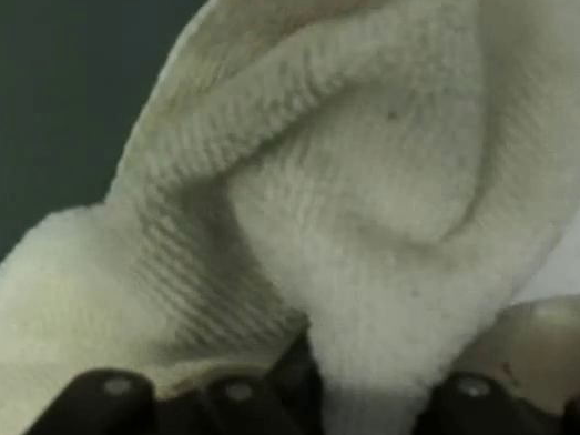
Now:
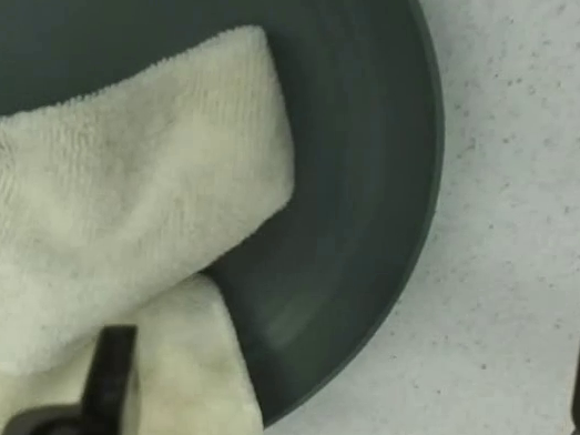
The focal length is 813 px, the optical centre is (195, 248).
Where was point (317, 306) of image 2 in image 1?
hidden
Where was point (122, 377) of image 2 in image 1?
on the gripper
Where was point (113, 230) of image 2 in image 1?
moved
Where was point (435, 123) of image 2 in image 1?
out of view
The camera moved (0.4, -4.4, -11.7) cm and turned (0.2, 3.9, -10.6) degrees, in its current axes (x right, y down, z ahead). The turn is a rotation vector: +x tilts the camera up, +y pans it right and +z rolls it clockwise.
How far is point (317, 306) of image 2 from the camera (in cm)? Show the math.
Same point in image 1: hidden, so can't triangulate
Estimated depth ≈ 31.7 cm
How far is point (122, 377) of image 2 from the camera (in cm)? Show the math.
Same point in image 1: it moves with the camera, so can't triangulate
Estimated depth ≈ 13.4 cm
